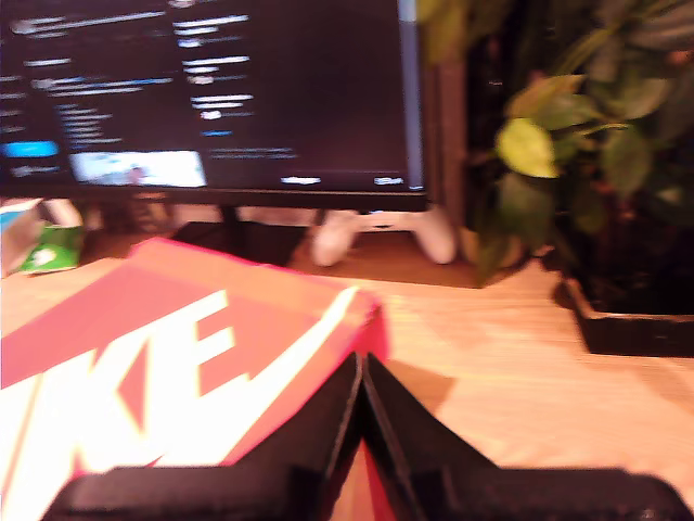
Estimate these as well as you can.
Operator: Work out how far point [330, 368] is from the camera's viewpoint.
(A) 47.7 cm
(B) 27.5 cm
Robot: B
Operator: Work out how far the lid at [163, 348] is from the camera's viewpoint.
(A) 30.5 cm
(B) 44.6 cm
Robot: A
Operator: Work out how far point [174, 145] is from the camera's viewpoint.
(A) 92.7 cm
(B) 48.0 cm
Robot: B
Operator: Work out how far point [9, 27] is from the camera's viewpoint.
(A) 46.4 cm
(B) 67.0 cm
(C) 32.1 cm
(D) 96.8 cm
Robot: A
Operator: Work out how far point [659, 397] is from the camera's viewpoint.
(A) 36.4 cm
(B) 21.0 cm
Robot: A
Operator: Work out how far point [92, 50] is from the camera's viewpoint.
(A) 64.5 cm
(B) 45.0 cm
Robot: B
